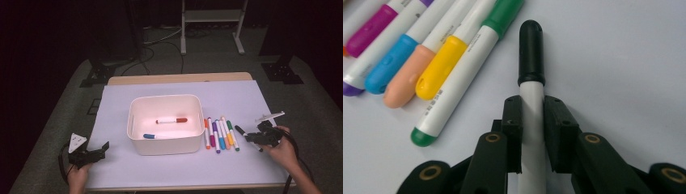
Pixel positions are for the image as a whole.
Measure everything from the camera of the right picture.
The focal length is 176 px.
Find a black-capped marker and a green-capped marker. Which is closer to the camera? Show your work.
Black-capped marker: pixel (531, 52), depth ≈ 9.6 cm
Green-capped marker: pixel (464, 72), depth ≈ 11.8 cm
Depths: 9.6 < 11.8
Answer: black-capped marker
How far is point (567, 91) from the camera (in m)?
0.120
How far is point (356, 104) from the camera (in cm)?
13.5
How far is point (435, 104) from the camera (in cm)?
11.2
